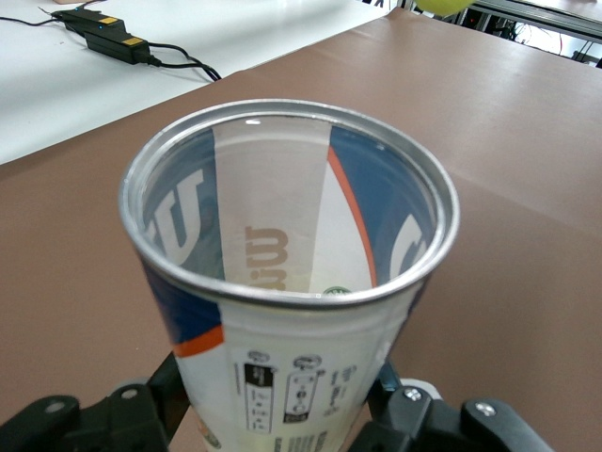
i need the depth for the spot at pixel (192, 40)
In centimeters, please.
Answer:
about 74.0 cm
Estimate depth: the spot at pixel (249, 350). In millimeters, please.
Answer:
about 84 mm
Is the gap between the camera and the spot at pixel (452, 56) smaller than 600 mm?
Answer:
no
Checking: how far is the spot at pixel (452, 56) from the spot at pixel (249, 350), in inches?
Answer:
about 37.9 in
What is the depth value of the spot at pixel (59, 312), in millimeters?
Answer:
about 283 mm
